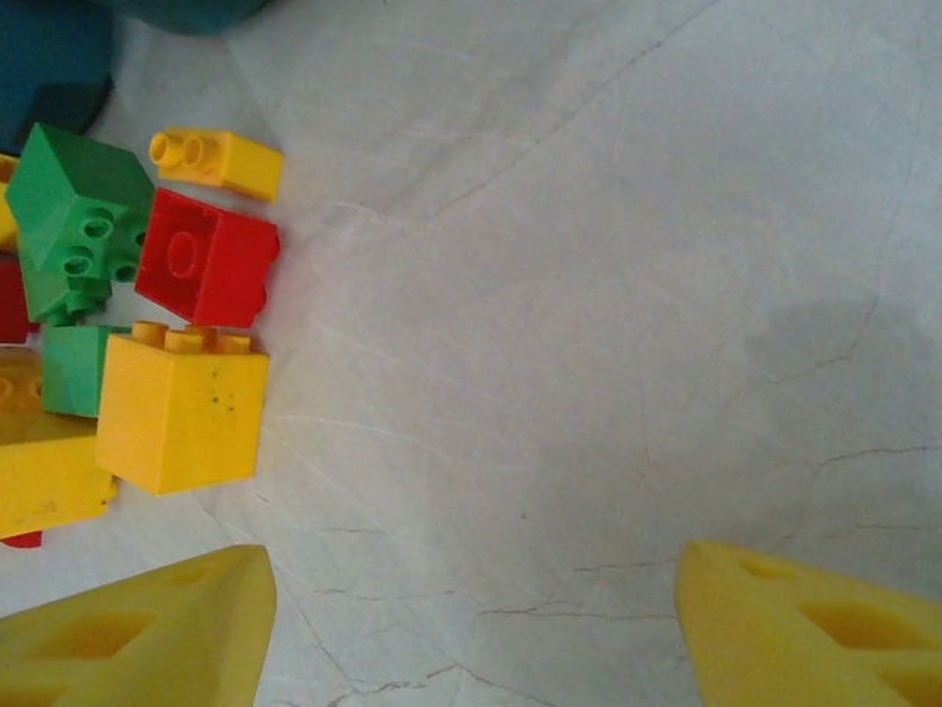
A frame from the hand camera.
<question>With pixel x increasing to the right, is the red block at <208, 258>'s x-coordinate minus the image centre's x positive or negative?
A. negative
B. positive</question>
<answer>A</answer>
<question>Should a planner that only sees the left half of the picture be able to grasp the yellow block at <181, 405>?
A. no
B. yes</question>
<answer>B</answer>
<question>With columns numbered from the left edge, is the column shift that would bring the green block at <81, 221> to the centre positive or negative?
A. negative
B. positive</question>
<answer>B</answer>
<question>Pulling the green block at <81, 221> toward the side edge of the photo it's farthest from: right or left?
A. left
B. right</question>
<answer>B</answer>
